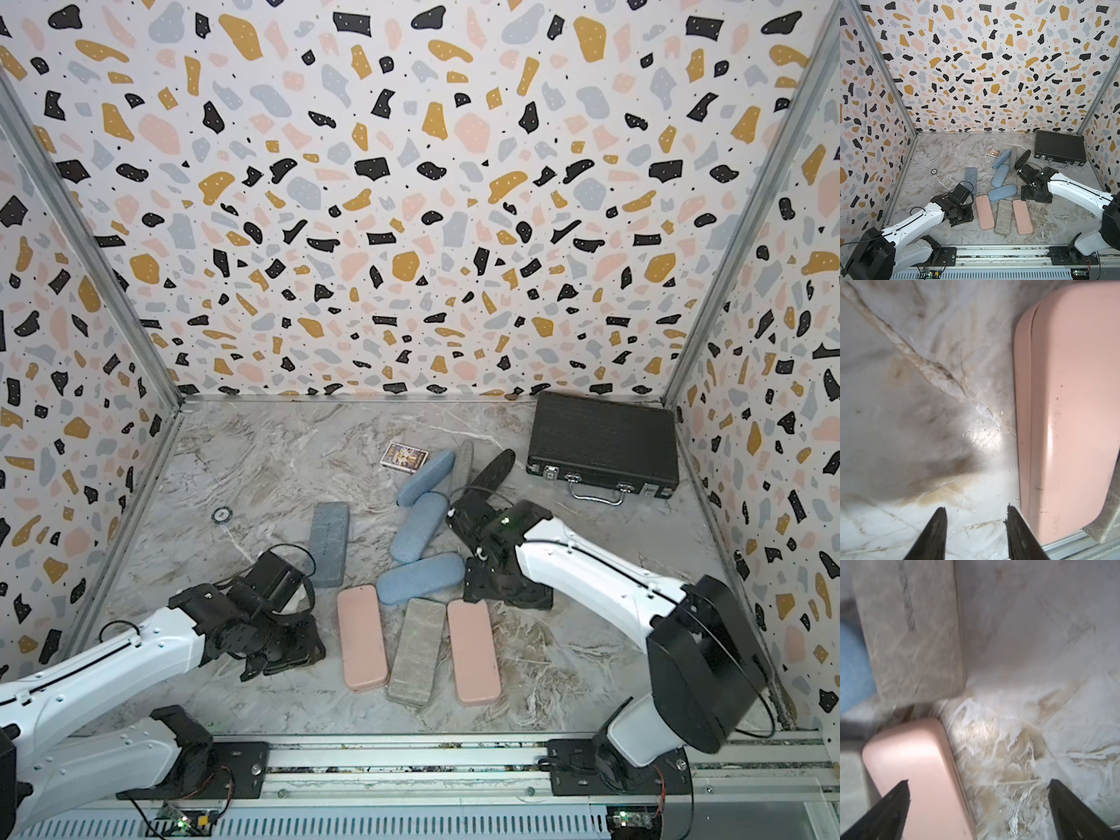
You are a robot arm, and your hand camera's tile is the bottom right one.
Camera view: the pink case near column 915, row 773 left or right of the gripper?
Left.
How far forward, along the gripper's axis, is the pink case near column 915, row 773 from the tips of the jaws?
Around 35 mm.
